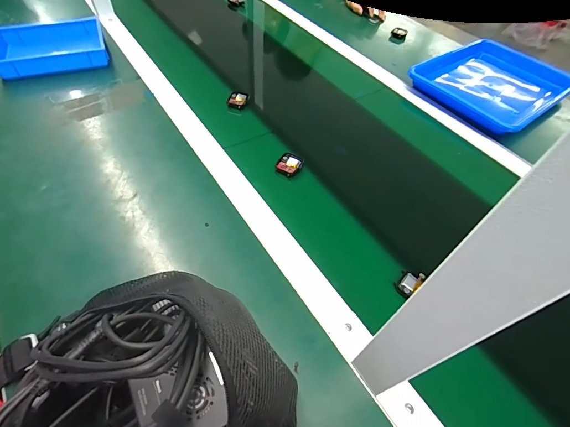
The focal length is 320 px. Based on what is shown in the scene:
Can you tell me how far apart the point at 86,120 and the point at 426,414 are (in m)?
0.655

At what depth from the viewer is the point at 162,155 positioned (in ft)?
1.710

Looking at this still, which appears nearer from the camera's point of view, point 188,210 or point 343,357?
point 343,357

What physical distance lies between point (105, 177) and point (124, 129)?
0.401 ft

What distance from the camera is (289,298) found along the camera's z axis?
37.8 cm

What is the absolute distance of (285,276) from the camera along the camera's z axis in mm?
397

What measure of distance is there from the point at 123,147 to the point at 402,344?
49.8 cm

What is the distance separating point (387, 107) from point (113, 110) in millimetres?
519

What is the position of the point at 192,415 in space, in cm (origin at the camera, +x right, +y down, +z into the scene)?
(-6.5, 14.2, 22.5)

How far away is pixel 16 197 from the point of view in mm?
445

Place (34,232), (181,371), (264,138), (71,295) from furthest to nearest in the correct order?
(264,138), (34,232), (71,295), (181,371)

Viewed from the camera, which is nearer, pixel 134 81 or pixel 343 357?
pixel 343 357

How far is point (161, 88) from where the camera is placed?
24.81 inches

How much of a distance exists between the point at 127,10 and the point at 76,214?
741 millimetres

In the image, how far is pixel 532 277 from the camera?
0.432 ft

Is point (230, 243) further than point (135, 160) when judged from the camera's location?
No

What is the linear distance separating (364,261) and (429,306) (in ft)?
0.695

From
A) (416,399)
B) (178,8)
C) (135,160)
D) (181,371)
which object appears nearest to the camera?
(181,371)

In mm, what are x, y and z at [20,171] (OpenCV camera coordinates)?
(-394, -62, 477)

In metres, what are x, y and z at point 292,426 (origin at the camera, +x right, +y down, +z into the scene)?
(0.007, 0.187, 0.281)

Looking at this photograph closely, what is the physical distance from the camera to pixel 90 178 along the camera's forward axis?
474 mm

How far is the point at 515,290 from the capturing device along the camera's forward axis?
141 mm

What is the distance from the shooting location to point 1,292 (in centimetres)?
36.2
